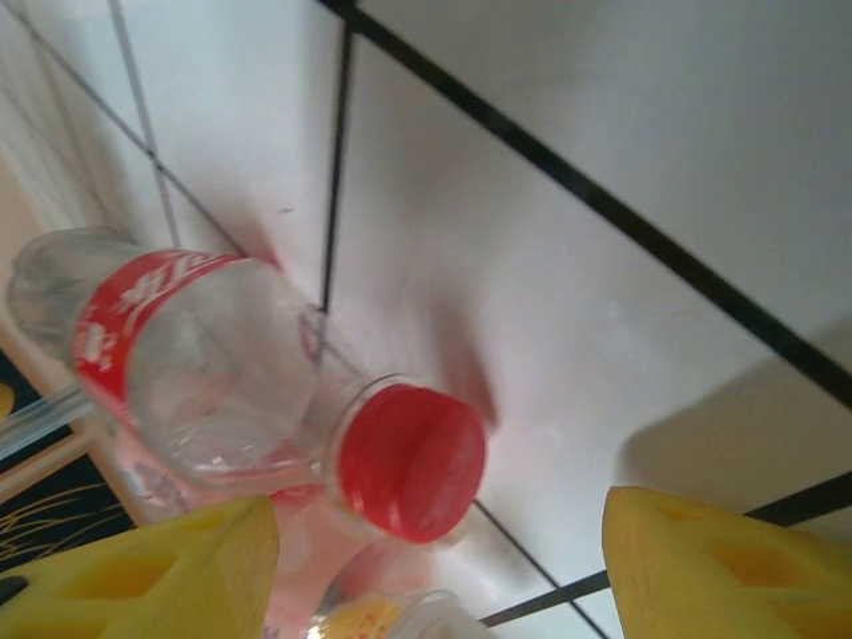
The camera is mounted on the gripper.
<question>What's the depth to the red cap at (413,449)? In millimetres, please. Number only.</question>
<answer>97</answer>
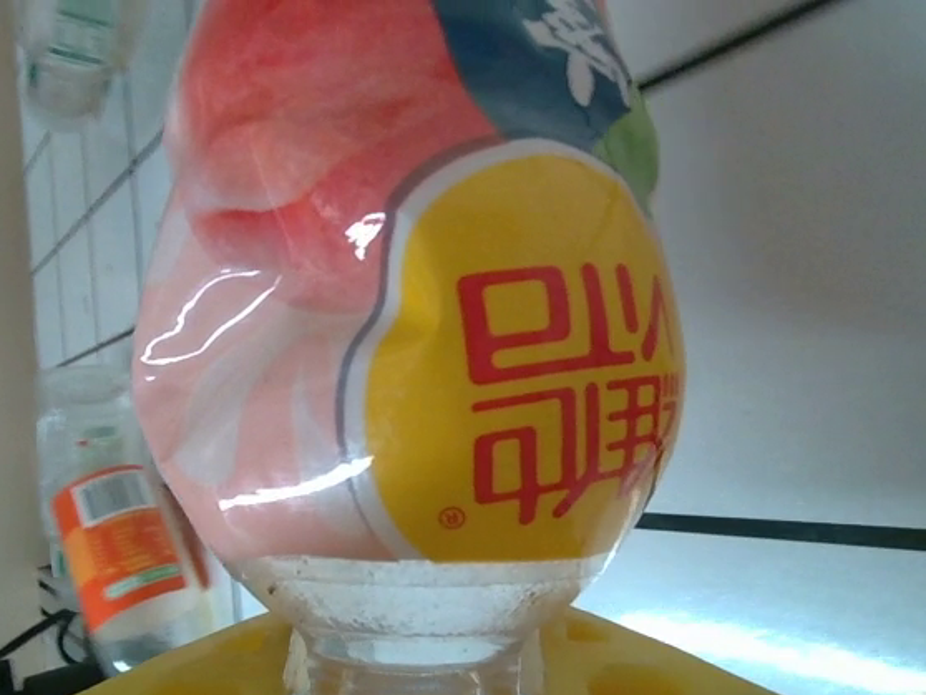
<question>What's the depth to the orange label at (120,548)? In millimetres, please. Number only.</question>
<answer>327</answer>
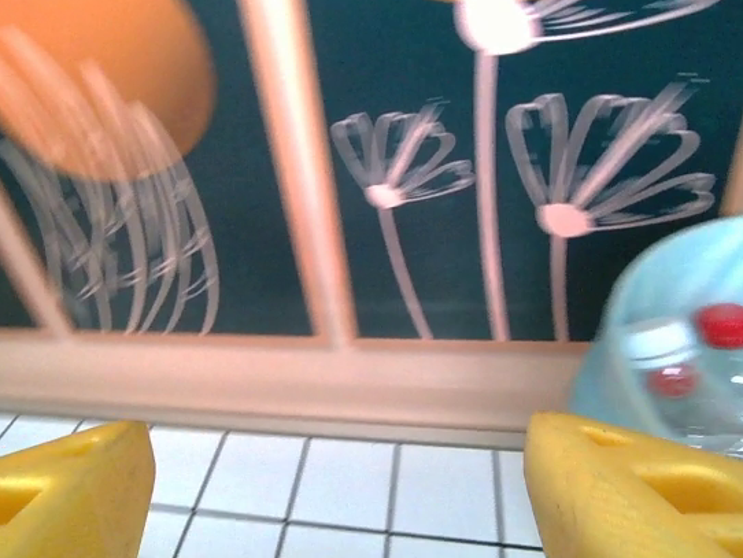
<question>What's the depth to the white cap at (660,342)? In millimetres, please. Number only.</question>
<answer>266</answer>
